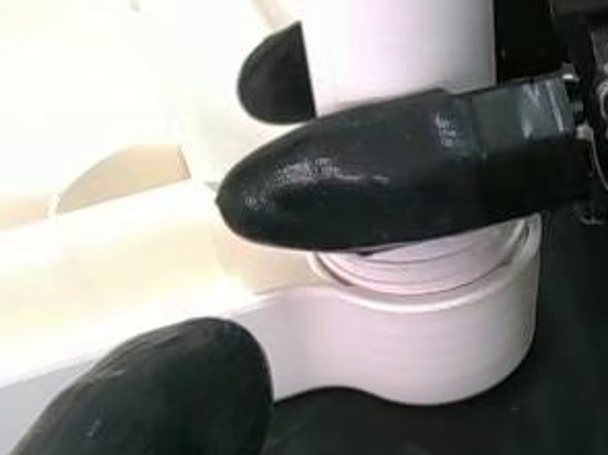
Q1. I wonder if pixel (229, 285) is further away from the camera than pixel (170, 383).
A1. Yes

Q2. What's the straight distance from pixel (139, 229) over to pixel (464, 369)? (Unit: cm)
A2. 8.2 cm

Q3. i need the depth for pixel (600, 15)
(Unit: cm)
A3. 13.7 cm

